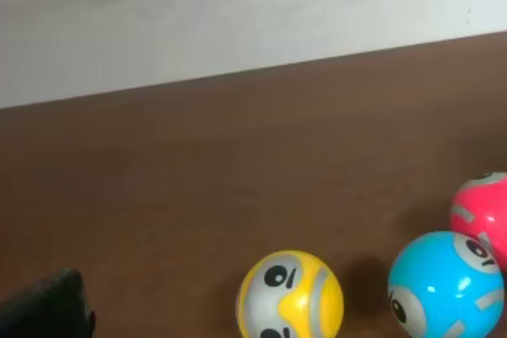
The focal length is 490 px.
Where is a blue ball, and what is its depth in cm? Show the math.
Position in the image: (444, 291)
Opposite edges: (388, 290), (503, 290)
Size in pixels = 503 − 388 = 115 px
Actual size ≈ 5.6 cm
Depth = focal length × actual size ÷ size in pixels = 490 × 5.6 ÷ 115 = 23.9 cm
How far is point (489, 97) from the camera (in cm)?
47.9
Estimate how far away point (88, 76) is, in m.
0.656
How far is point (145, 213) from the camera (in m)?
0.409
